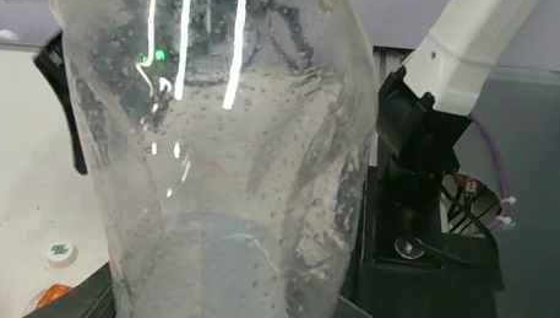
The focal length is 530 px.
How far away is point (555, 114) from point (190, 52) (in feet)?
2.553

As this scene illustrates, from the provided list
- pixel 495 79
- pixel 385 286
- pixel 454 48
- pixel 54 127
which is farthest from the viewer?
pixel 495 79

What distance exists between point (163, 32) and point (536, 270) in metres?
0.574

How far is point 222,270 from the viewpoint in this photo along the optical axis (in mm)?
74

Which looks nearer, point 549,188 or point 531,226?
point 531,226

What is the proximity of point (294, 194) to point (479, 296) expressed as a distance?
0.500 metres

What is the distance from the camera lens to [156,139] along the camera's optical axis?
70 mm

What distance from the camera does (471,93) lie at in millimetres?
495

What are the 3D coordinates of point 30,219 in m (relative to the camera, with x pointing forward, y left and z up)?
(0.577, 0.285, -0.068)

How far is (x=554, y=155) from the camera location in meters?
0.689

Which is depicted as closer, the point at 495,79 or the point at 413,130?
the point at 413,130

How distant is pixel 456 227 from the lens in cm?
59.3

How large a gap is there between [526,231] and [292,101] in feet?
1.932

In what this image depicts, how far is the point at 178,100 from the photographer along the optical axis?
0.069 m

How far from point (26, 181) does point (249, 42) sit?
0.631 metres

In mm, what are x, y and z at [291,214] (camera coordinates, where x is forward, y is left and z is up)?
(79, -1, -8)

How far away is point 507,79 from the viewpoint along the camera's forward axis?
2.642 ft

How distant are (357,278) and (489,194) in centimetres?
20.0

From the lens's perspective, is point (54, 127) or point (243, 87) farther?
point (54, 127)

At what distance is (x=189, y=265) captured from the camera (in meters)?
0.074

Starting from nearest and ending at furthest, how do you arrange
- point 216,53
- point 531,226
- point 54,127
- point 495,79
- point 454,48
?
point 216,53
point 454,48
point 531,226
point 54,127
point 495,79

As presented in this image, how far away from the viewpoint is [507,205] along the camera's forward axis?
0.612 metres

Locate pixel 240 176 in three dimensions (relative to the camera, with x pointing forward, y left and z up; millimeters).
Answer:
(74, 6, -2)
